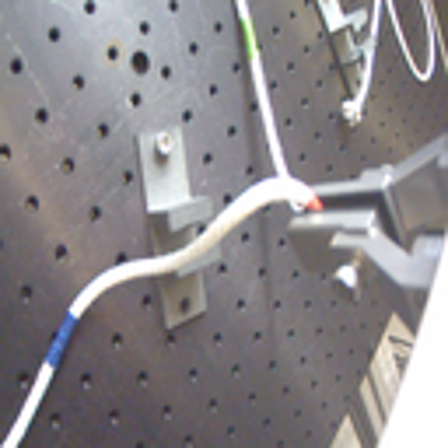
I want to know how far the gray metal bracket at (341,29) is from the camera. From the lens, the gray metal bracket at (341,29) is about 29.6 cm away.
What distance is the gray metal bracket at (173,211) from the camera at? From the lens, the gray metal bracket at (173,211) is about 18.3 cm away.
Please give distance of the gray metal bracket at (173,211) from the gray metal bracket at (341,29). The estimated distance from the gray metal bracket at (341,29) to the gray metal bracket at (173,211) is 21.1 cm.
